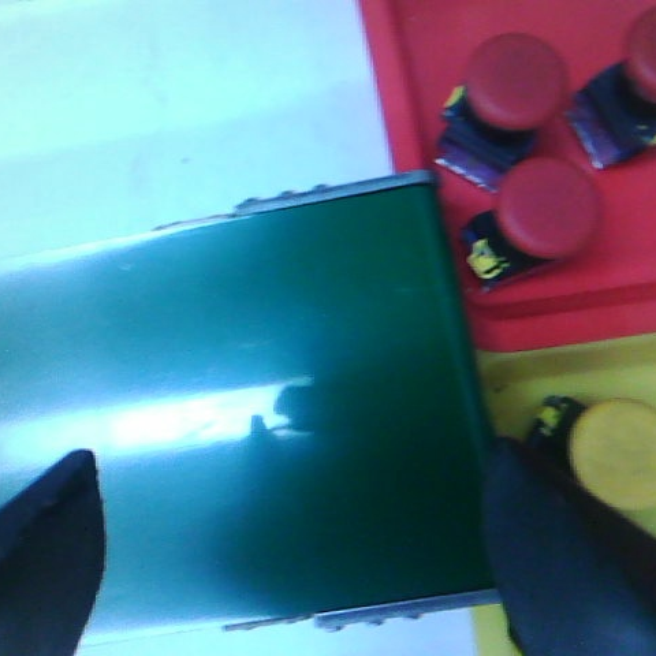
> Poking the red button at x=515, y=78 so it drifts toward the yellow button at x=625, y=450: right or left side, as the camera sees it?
left
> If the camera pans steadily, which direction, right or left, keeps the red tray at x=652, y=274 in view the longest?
right
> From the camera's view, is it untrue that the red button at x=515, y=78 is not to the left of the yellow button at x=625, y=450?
yes
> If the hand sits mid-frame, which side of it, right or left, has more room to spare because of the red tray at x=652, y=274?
left
